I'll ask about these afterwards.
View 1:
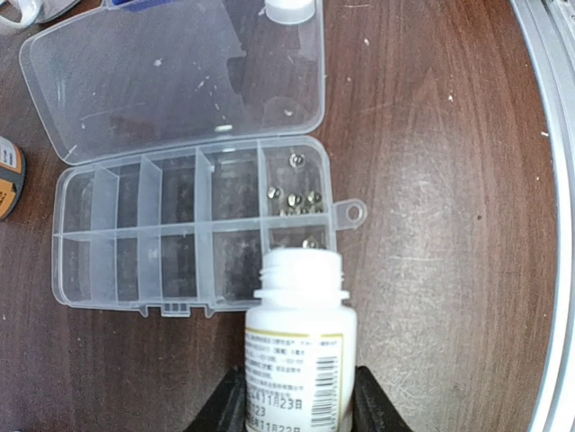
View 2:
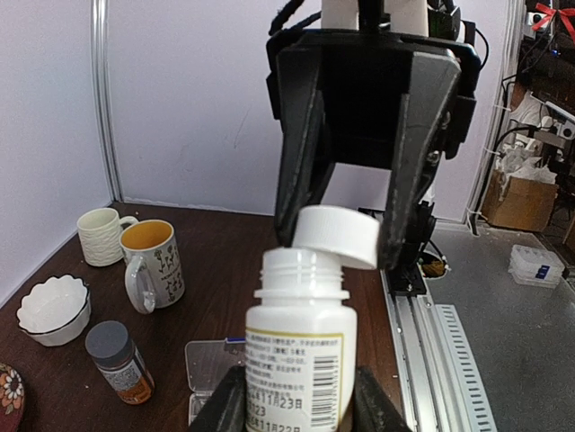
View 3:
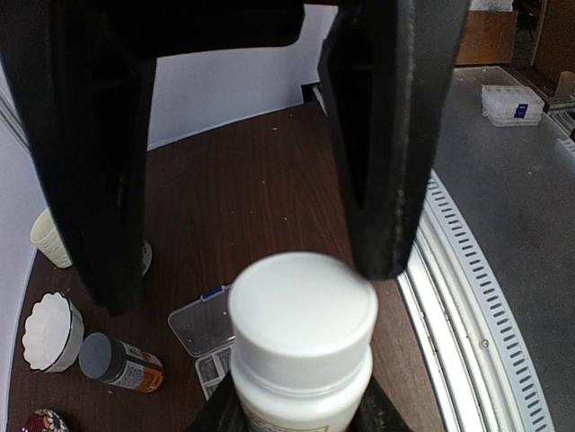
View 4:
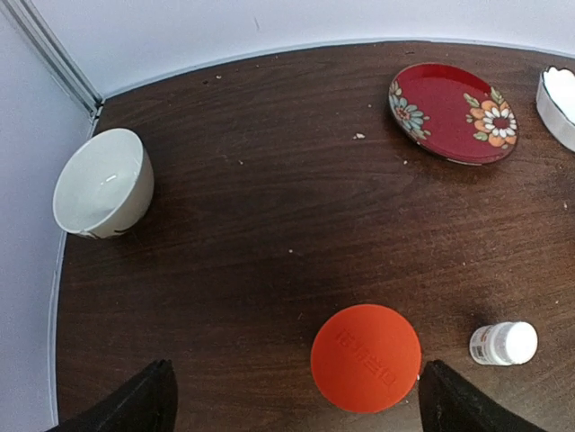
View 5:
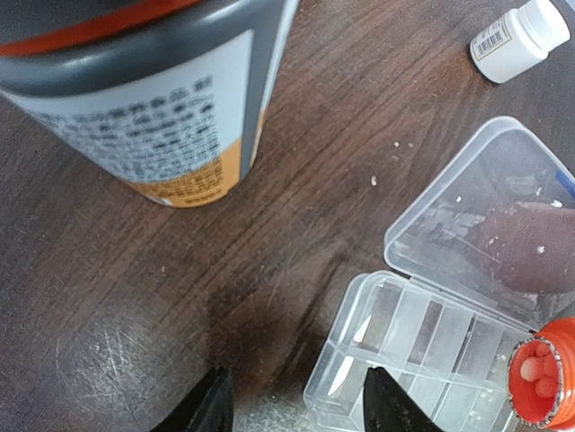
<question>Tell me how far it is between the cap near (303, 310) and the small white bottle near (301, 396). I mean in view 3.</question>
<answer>0.7 in</answer>
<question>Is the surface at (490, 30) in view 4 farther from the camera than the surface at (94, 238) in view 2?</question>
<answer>nope</answer>
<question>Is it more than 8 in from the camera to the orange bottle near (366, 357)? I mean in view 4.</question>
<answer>nope</answer>
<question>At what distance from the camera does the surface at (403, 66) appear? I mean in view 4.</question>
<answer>13.6 in</answer>
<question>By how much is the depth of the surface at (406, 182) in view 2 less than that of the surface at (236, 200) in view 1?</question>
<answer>1.7 in</answer>
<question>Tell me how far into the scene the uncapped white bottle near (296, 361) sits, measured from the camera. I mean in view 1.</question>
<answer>2.8 in</answer>
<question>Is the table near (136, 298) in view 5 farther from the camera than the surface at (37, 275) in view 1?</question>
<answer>nope</answer>
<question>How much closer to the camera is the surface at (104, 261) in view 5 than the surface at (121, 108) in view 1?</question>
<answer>0.8 in</answer>
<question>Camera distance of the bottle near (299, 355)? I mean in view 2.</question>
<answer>2.8 in</answer>
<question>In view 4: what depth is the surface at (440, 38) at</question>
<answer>15.0 in</answer>
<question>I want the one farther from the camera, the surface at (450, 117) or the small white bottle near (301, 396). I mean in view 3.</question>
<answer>the surface at (450, 117)</answer>
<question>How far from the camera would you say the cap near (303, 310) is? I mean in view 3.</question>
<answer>2.1 in</answer>
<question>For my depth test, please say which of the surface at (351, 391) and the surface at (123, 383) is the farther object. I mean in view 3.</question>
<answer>the surface at (123, 383)</answer>
